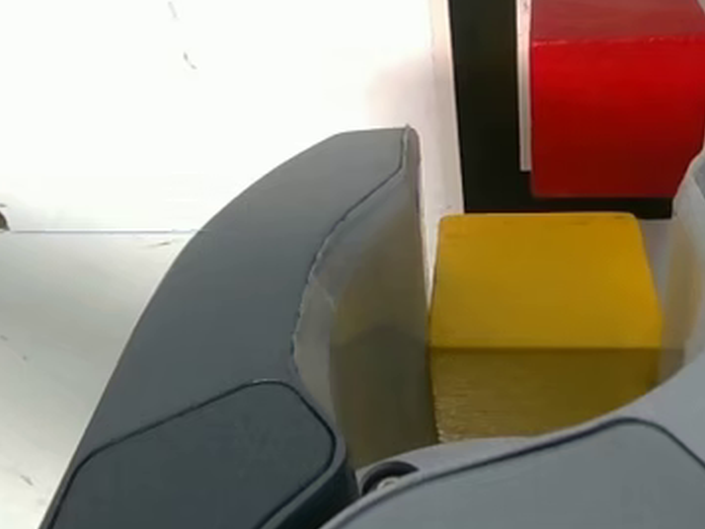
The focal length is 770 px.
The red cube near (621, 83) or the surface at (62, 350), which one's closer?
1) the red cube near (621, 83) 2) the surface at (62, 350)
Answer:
1)
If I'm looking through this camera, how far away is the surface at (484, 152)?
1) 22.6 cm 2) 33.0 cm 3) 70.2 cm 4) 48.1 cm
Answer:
1)
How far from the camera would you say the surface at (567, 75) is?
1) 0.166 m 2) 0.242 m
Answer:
1)
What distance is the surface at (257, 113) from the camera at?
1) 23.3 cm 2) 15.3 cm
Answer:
1)
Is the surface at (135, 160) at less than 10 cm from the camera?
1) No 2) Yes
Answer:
1)
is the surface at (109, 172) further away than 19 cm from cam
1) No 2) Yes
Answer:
2)
